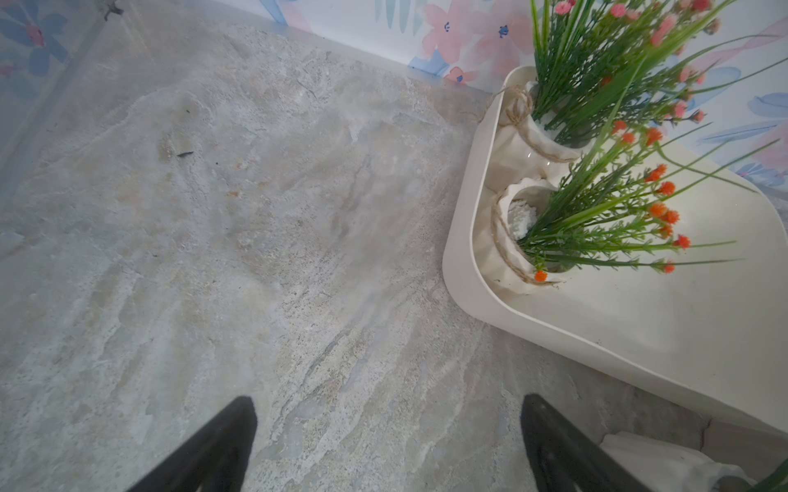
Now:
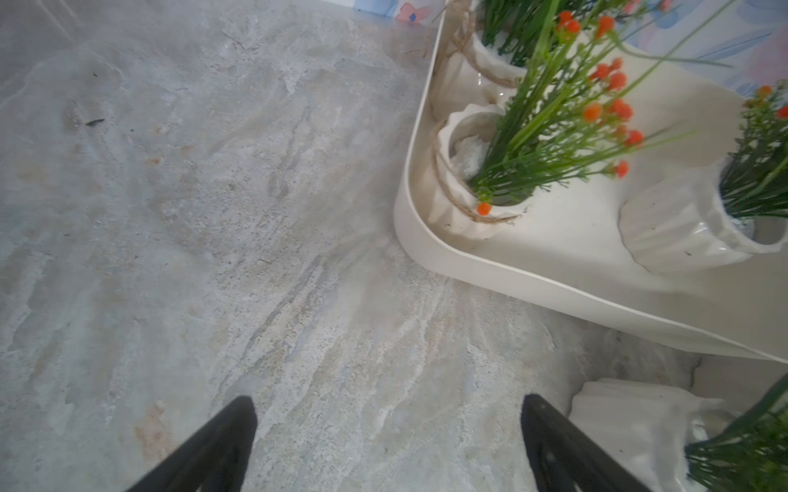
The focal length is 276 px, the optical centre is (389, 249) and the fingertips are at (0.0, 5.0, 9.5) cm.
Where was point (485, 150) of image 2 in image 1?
[532, 215]
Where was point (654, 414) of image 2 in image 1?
[676, 475]
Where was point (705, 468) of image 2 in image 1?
out of view
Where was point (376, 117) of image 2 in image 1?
[427, 169]
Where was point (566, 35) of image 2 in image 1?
[622, 144]
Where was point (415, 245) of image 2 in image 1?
[463, 294]
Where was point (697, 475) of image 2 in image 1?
out of view
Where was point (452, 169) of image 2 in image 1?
[510, 235]
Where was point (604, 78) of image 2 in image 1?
[655, 182]
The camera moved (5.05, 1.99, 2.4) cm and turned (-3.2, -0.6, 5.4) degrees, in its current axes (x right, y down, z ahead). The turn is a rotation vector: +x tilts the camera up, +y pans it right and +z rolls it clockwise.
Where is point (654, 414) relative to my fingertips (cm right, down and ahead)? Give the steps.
Match in image 1: (676, 475)
Lens distortion: small
Without the rotation = (676, 475) rotated by (3.2, 0.6, -5.4) degrees = (689, 426)
Parallax in x = 689 - 654 = 35 px
Pixels from centre = 689 - 389 = 300 px
Depth = (focal length * move right - pixels from centre * move ahead) / parallax = (276 * 5.05 - 300 * 2.4) / 35 = (1393.8 - 720) / 35 = 673.8 / 35 = 19.3 cm
Right of the camera ≈ 18.7 cm
Down from the camera ≈ 10.9 cm
Offset = (right, down, depth) - fingertips = (18.7, 10.9, 19.3) - (0.0, 5.0, 9.5) = (18.7, 5.9, 9.8) cm
Between the fingers? no
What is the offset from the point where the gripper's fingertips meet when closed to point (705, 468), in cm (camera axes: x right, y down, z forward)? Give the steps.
Match in image 1: out of view, so can't triangulate
Depth by eye ≈ 17.7 cm
Right of the camera ≈ 20.5 cm
Down from the camera ≈ 13.2 cm
Offset = (right, down, depth) - fingertips = (20.5, 13.2, 17.7) - (0.0, 5.0, 9.5) = (20.5, 8.2, 8.2) cm
Between the fingers? no
